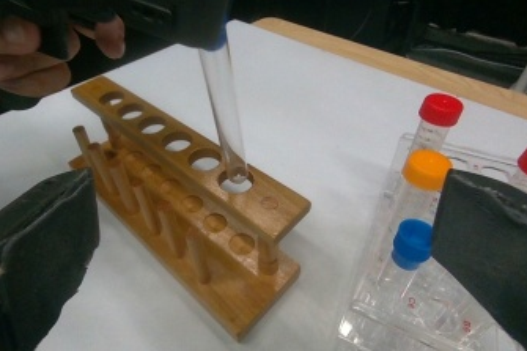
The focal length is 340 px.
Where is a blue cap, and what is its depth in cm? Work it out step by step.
Location: (411, 252)
Edge pixels: (410, 270), (413, 219)
Apparent size = √((413 - 410)² + (270 - 219)²) = 51 px
Real size ≈ 2.3 cm
Depth = focal length × real size / apparent size = 340 × 2.3 / 51 = 15.3 cm
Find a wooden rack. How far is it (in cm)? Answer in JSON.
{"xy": [210, 229], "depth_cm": 27.7}
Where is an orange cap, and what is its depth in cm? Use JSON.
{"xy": [427, 166], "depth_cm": 16.9}
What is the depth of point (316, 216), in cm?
30.0
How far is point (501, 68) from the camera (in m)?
1.675
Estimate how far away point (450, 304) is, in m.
0.170
